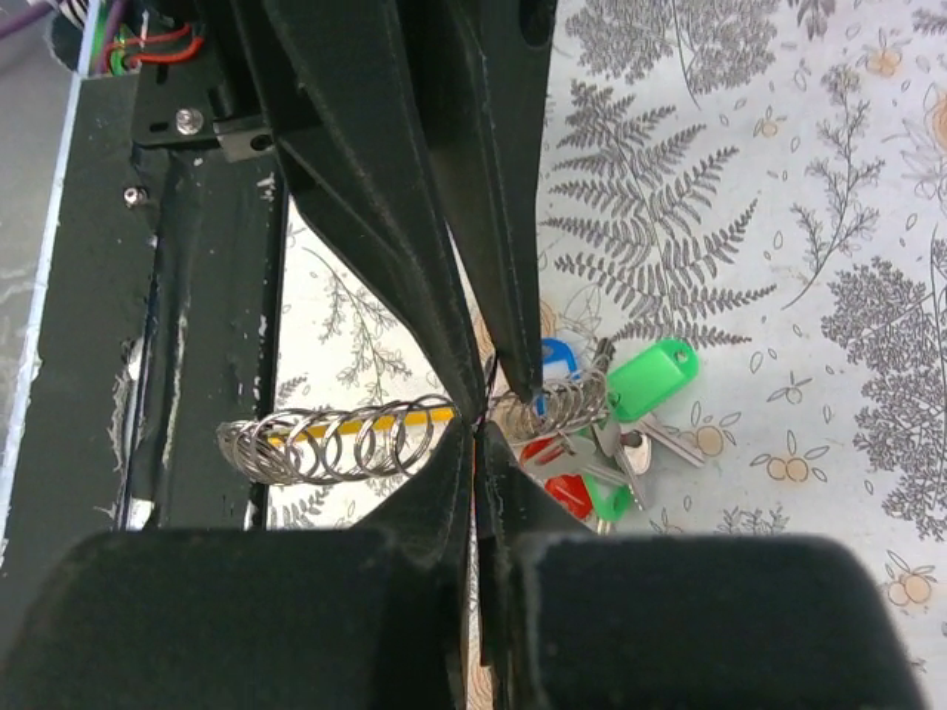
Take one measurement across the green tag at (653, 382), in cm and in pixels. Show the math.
Physical size ≈ 2.1 cm
Edges: (637, 357), (665, 399)
Size in pixels = √((665 - 637)² + (399 - 357)²) = 50 px
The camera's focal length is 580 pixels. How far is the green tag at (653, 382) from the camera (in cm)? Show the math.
Distance = focal length · physical size / size in pixels = 580 · 2.1 / 50 = 24.4 cm
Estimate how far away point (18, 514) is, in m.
0.27
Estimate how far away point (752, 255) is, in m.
0.26
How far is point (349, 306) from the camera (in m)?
0.28
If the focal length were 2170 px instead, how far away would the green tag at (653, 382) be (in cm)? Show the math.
Distance = focal length · physical size / size in pixels = 2170 · 2.1 / 50 = 91.1 cm
